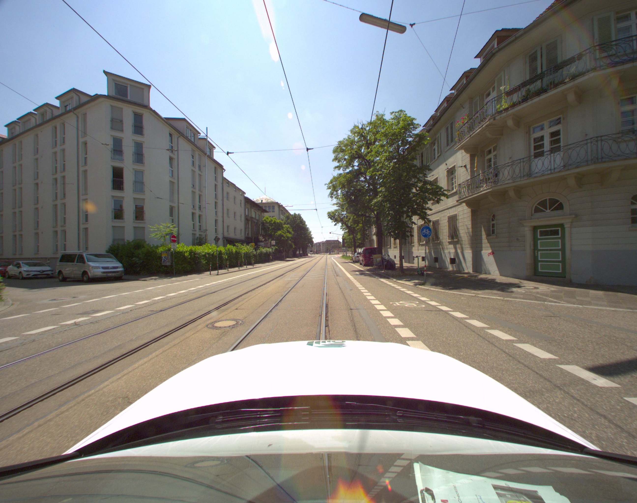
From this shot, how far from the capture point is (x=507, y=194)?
12.0 m

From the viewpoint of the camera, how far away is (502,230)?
12.4m

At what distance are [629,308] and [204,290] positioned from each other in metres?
14.1

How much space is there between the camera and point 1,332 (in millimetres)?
4771

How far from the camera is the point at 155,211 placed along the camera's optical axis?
23.6 metres

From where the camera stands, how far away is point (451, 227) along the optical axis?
56.3 feet

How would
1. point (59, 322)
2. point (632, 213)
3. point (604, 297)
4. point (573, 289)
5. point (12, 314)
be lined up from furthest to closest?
point (632, 213) > point (573, 289) > point (604, 297) > point (12, 314) > point (59, 322)

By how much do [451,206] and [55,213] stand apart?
37926mm

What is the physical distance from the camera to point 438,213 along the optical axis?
1882 cm

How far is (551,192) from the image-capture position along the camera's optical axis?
10447 mm

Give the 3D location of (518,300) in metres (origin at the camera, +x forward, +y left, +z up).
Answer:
(7.90, -6.50, -1.63)

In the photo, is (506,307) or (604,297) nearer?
(506,307)

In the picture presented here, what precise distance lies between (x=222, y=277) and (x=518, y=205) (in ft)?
57.2

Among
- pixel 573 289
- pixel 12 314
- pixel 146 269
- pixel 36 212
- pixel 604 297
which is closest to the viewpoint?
pixel 12 314

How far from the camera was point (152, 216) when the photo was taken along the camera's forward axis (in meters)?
23.3

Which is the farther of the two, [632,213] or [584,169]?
[632,213]

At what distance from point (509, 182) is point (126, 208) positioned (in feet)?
95.4

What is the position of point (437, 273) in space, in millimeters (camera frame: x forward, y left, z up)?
(15169, -7308, -1487)

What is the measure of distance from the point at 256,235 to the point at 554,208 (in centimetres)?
4974

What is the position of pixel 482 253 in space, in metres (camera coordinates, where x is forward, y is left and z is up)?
(13.95, -9.35, -0.22)

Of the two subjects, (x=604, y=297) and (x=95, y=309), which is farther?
(x=604, y=297)

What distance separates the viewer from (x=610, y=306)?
22.5ft

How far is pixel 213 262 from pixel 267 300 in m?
17.6
